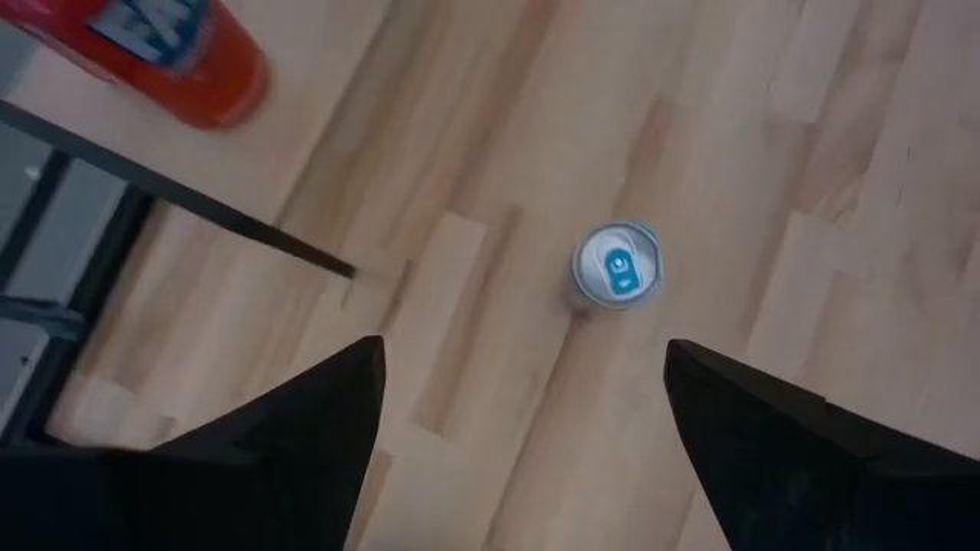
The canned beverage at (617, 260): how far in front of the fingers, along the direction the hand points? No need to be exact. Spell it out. seven inches
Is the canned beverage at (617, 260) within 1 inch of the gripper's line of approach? no
